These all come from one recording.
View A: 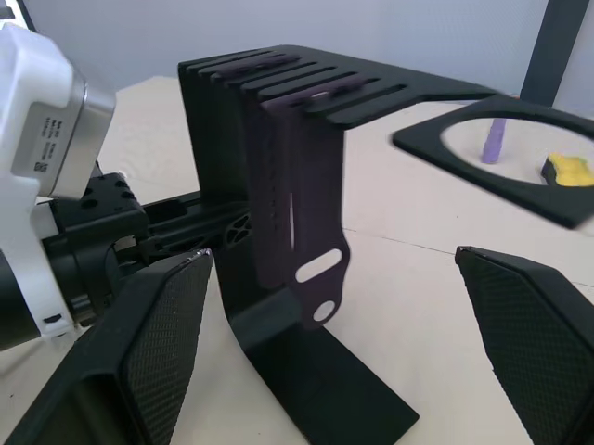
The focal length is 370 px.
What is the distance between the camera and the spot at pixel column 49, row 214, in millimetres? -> approximately 124 millimetres
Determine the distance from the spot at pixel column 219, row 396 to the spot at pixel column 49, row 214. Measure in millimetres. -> approximately 138 millimetres
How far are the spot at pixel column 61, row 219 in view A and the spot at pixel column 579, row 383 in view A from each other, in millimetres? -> approximately 147 millimetres
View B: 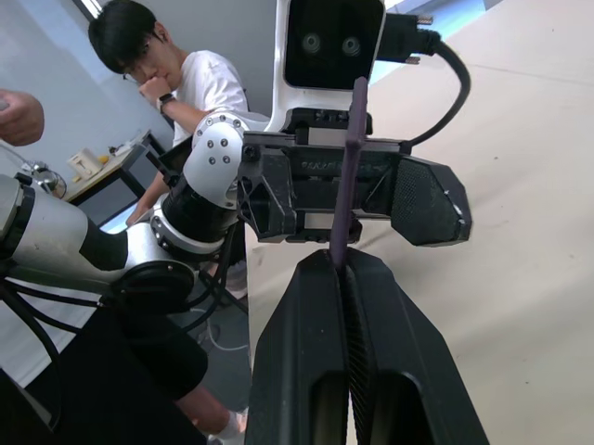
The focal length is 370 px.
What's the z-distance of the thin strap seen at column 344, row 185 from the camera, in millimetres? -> approximately 90 millimetres
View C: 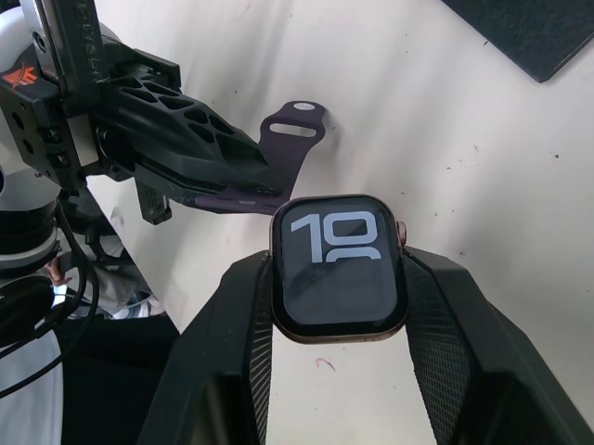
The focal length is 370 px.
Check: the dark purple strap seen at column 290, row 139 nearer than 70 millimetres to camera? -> no
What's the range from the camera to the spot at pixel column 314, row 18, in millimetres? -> approximately 195 millimetres
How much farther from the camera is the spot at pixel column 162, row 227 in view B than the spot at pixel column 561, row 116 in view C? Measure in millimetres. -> 184 millimetres
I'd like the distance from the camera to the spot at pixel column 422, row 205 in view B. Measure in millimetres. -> approximately 125 millimetres
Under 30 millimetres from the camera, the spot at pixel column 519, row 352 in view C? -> no
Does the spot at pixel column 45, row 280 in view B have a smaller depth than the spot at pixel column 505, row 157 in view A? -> yes
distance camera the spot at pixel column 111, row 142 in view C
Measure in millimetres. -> approximately 128 millimetres
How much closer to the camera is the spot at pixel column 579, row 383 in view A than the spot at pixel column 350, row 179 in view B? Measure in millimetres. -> 30 millimetres
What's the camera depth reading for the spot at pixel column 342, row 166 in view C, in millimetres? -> approximately 171 millimetres
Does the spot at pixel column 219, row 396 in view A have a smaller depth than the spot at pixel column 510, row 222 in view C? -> no
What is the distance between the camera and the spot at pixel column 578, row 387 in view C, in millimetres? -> approximately 99 millimetres
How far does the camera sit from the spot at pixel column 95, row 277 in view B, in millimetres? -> approximately 278 millimetres
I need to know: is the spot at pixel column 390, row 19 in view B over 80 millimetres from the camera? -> yes
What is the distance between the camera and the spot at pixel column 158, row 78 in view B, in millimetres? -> approximately 1094 millimetres
